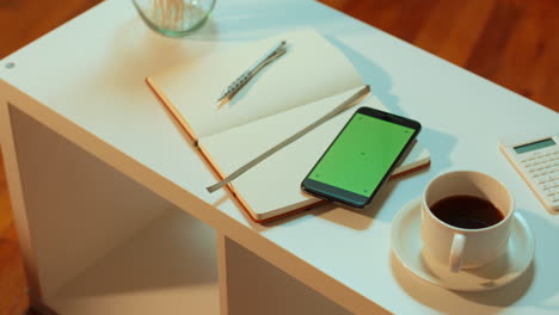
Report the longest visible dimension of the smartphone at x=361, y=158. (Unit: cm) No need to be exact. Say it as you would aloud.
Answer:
Fourteen centimetres
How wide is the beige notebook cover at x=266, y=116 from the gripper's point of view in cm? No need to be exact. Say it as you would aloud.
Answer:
Twenty-two centimetres
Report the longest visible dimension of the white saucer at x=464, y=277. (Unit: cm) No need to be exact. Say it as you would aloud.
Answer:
Fifteen centimetres
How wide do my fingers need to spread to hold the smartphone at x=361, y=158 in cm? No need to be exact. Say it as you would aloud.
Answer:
Eight centimetres
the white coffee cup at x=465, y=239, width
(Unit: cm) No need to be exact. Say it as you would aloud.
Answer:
Nine centimetres
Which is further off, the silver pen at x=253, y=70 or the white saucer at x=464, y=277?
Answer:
The silver pen
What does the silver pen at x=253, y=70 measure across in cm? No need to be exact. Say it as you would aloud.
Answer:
One centimetre
